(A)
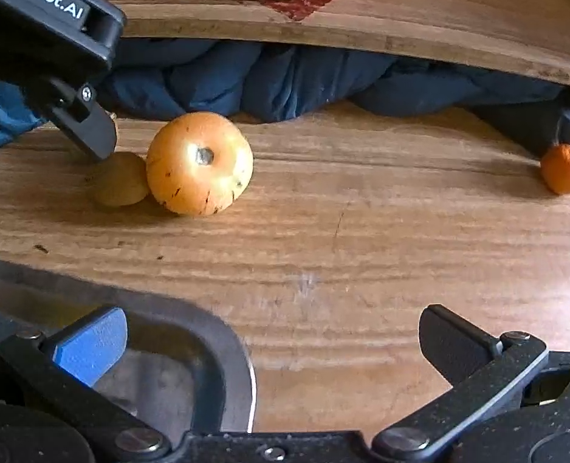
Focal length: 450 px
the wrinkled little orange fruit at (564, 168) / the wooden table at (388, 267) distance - 5 inches
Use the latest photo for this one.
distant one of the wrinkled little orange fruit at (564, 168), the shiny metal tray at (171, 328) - the wrinkled little orange fruit
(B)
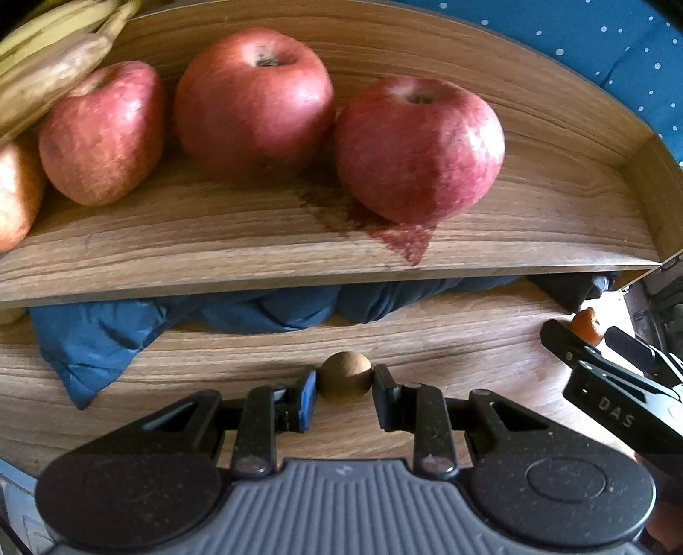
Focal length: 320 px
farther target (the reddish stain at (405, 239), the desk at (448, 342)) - the desk
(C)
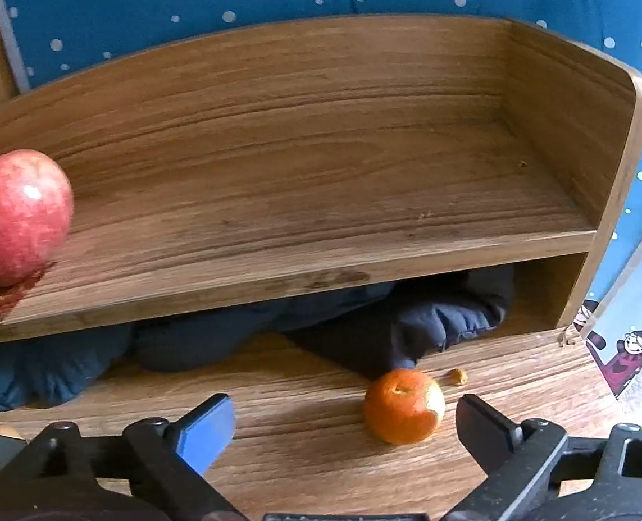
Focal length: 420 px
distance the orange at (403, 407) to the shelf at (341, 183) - 4 inches
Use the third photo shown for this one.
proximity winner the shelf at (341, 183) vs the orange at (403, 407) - the orange
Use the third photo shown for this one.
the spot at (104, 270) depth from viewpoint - 7 inches
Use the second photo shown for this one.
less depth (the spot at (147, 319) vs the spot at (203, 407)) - the spot at (203, 407)
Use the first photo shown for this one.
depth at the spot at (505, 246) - 9 inches
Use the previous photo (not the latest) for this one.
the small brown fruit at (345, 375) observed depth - 5 inches
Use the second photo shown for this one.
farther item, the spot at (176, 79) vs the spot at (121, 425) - the spot at (121, 425)
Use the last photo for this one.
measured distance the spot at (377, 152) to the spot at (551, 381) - 6 inches
